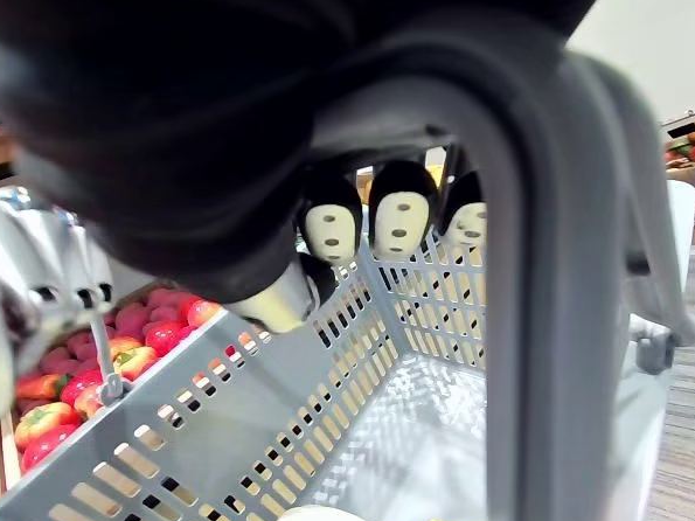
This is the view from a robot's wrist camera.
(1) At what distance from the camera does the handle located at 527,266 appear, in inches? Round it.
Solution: 2 in
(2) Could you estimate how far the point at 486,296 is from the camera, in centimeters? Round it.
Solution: 6 cm
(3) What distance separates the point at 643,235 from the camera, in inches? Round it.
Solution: 4 in
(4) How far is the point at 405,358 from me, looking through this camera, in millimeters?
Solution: 366 mm
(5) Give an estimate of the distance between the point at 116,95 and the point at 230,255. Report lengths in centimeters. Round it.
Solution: 4 cm
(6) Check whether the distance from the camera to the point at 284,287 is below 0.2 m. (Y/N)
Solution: Y
